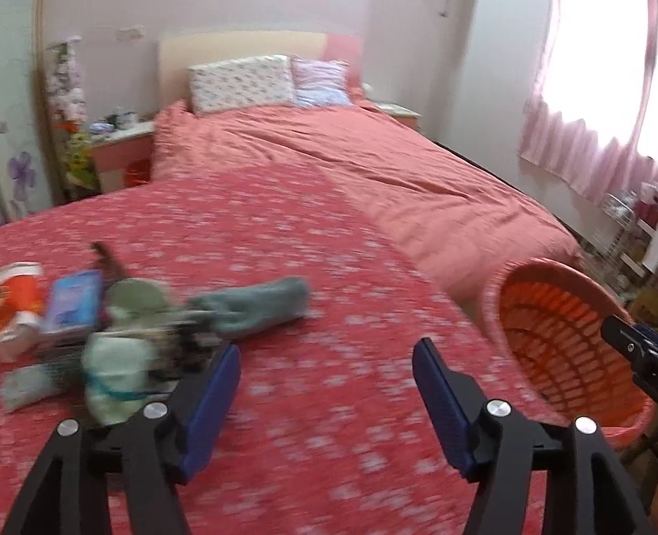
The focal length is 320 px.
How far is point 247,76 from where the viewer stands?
173.6 cm

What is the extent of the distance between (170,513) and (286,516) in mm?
134

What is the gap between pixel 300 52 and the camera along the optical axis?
189.7 centimetres

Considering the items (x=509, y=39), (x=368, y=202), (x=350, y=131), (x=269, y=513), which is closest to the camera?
(x=269, y=513)

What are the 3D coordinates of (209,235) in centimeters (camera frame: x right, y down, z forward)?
(-12.9, -3.5, 33.4)

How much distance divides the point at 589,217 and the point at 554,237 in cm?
141.2

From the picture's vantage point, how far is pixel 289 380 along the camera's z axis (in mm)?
212

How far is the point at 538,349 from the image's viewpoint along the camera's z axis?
43.2 centimetres

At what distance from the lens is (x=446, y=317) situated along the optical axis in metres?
0.273

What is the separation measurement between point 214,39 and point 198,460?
7.496 feet

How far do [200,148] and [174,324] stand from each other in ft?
4.171

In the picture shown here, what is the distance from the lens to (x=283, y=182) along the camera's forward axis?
452mm

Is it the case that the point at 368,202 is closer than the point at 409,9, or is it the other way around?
the point at 368,202

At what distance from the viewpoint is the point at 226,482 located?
150 millimetres

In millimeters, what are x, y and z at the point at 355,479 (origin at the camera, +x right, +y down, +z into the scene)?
(16, 124, 160)

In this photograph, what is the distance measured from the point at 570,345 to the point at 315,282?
16.21 inches

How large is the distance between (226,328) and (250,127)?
1.543 meters

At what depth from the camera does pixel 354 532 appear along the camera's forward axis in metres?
0.133

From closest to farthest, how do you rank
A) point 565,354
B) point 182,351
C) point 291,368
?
1. point 182,351
2. point 291,368
3. point 565,354

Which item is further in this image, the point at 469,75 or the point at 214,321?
the point at 469,75

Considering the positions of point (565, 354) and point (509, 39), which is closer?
point (565, 354)

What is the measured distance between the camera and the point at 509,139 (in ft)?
7.536

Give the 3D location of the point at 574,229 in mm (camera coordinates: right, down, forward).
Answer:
(1888, -292, 1946)
